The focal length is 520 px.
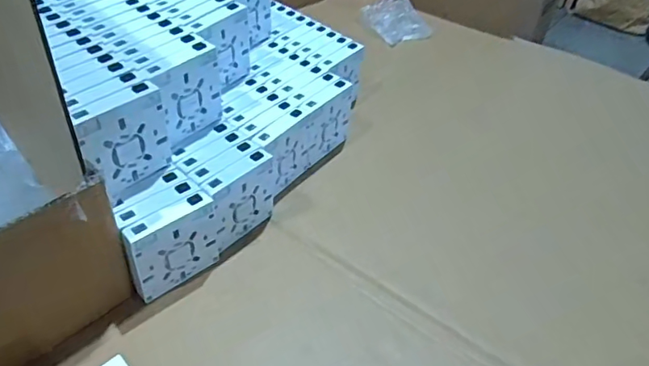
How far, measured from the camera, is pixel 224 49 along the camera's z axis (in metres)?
0.600

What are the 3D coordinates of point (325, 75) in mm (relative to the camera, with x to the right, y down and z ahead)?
(-1, -137, 665)

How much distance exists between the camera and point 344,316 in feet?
1.636

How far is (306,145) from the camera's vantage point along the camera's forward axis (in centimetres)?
62.9

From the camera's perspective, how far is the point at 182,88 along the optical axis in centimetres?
51.4

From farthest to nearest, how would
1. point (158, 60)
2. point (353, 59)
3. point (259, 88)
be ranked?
point (353, 59) > point (259, 88) > point (158, 60)

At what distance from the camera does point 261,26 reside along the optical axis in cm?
70.2

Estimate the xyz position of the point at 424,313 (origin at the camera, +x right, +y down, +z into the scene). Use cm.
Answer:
(9.6, 12.8, 50.9)

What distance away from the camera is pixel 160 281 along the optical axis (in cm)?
48.5

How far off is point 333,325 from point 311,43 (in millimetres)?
405

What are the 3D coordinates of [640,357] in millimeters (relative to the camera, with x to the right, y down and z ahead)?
(288, 160, 485)

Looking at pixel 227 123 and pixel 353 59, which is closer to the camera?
pixel 227 123

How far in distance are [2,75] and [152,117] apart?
0.696ft

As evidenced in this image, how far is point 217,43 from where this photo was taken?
0.586 meters

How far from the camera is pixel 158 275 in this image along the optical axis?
0.479 meters

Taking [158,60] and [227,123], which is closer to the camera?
[158,60]

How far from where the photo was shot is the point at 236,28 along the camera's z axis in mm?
599

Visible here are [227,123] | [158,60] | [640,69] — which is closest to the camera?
[158,60]

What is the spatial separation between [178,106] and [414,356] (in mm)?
334

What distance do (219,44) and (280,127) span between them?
120 millimetres

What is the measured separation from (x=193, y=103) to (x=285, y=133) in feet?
0.352

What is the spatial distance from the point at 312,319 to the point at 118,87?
0.921 feet
